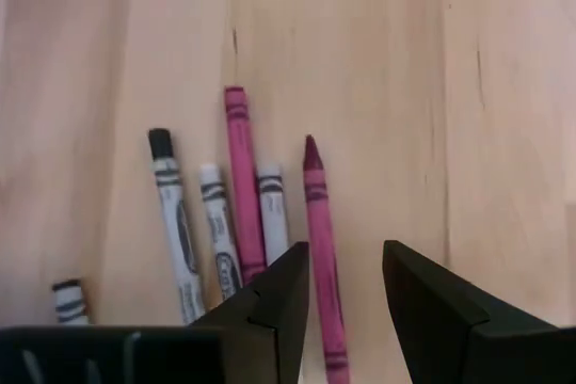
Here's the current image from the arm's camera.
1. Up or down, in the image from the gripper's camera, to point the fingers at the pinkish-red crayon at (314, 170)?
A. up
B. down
A.
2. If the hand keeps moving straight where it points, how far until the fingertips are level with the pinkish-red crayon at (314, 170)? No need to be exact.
3 centimeters
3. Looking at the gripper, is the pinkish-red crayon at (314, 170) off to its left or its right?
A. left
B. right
A.
